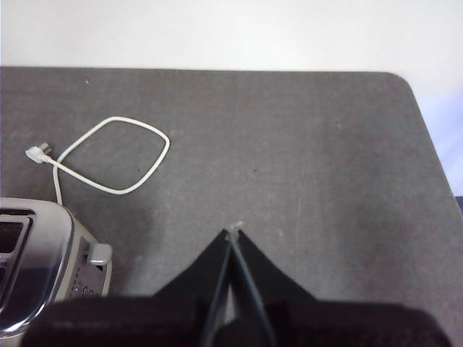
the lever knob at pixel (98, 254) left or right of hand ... left
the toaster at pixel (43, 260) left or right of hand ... left
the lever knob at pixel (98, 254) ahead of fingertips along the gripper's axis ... 23cm
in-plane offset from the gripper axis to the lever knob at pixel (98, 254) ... 17cm to the left, 17cm down
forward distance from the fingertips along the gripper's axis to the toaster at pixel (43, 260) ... 18cm
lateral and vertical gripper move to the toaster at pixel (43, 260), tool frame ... 21cm to the left, 15cm down
